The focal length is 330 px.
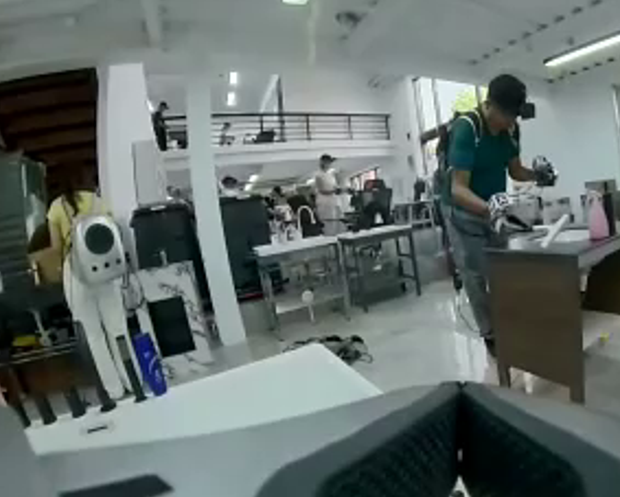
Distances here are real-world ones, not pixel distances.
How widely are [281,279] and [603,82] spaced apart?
17.512 feet

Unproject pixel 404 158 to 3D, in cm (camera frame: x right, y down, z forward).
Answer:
(168.1, -170.1, 596.6)

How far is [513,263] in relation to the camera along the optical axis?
113.9 centimetres

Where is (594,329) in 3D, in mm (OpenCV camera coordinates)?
(1408, 474, 1255)

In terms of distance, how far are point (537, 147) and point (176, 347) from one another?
5.85 metres

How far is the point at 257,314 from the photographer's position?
349.8 cm

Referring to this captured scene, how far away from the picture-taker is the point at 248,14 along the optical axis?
287.3cm

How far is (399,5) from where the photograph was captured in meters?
2.34

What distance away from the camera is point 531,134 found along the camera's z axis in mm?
4697

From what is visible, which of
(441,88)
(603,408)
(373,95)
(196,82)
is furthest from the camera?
(373,95)

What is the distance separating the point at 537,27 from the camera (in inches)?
106.20

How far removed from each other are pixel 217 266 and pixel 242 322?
1.843ft

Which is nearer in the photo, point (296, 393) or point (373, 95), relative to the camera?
point (296, 393)

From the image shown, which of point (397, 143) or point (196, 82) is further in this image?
point (397, 143)

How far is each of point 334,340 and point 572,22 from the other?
159.50 inches

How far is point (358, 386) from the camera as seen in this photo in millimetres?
845

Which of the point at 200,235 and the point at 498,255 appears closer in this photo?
the point at 498,255

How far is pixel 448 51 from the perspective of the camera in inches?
141.44

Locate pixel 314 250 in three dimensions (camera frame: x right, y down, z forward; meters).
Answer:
(0.038, 0.021, 3.264)

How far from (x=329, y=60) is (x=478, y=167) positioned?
2.61 meters

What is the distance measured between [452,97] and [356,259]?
3712 millimetres

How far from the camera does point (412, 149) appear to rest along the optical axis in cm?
579.3

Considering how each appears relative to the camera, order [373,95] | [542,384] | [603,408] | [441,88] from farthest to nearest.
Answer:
[373,95] > [441,88] > [542,384] > [603,408]
